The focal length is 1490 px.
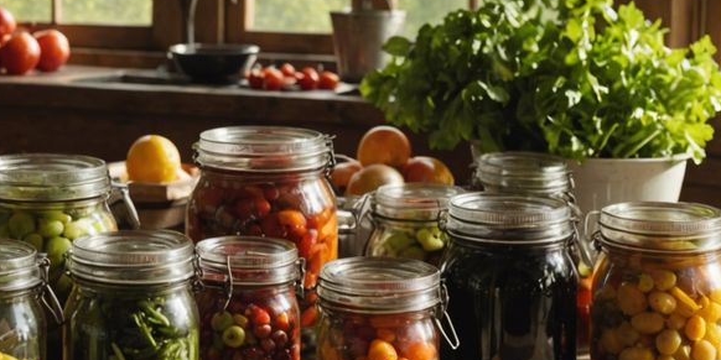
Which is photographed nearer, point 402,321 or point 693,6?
point 402,321

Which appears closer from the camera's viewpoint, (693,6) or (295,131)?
(295,131)

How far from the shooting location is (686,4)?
10.5 ft

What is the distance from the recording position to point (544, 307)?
4.50 ft

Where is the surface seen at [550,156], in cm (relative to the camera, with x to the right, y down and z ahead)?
(21, -3, 169)

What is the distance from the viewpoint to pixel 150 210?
6.92ft

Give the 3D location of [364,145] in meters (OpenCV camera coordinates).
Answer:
(0.01, -0.05, 2.09)

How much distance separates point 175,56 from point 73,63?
2.05ft

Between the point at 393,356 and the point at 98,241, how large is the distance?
0.27 metres

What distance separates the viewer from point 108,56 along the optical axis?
157 inches

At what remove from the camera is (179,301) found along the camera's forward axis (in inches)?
48.7

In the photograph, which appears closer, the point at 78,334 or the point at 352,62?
the point at 78,334

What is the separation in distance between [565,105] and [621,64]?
11 centimetres

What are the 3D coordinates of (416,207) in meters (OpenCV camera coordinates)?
(0.06, 0.03, 1.51)

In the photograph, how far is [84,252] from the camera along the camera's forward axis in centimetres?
122

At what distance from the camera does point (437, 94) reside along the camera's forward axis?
195 centimetres

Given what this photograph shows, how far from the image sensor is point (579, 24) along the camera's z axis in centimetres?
190

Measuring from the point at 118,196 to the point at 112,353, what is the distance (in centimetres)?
43

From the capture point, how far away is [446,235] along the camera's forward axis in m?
1.45

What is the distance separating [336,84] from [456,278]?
205cm

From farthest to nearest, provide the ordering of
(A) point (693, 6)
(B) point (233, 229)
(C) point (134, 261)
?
(A) point (693, 6), (B) point (233, 229), (C) point (134, 261)

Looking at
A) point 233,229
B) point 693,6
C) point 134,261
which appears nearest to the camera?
point 134,261

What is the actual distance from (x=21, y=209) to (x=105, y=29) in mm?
2760
